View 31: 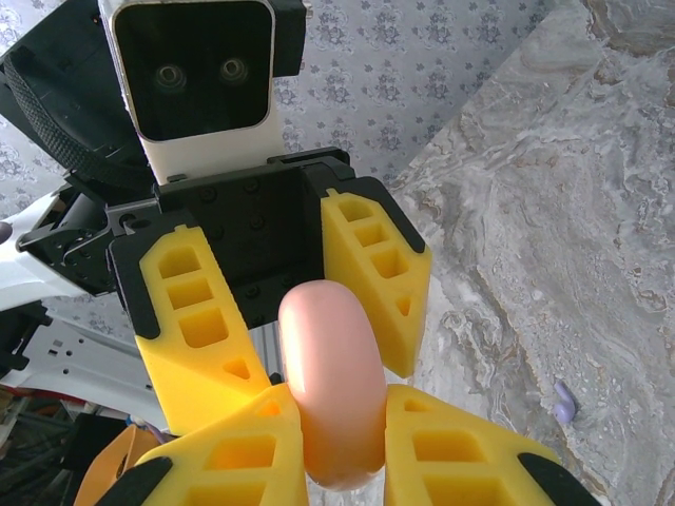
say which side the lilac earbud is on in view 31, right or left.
right
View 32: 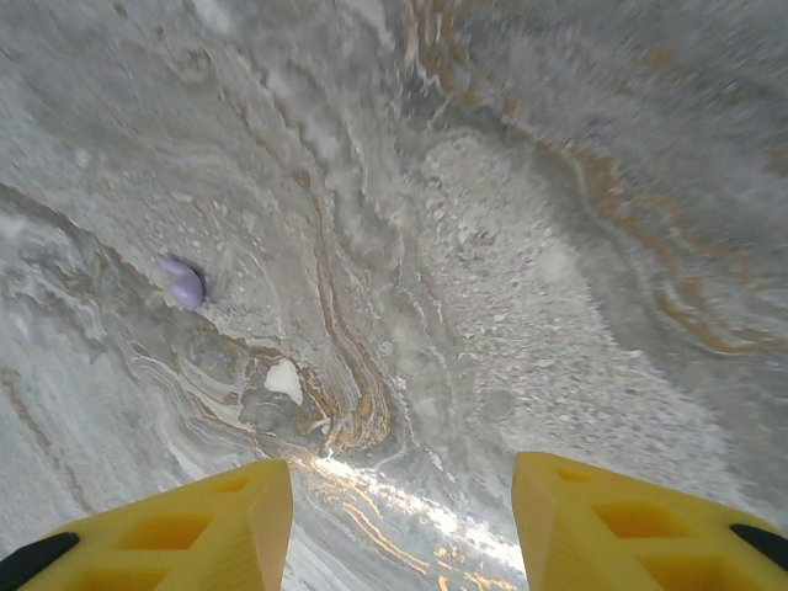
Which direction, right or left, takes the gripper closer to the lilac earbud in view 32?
left
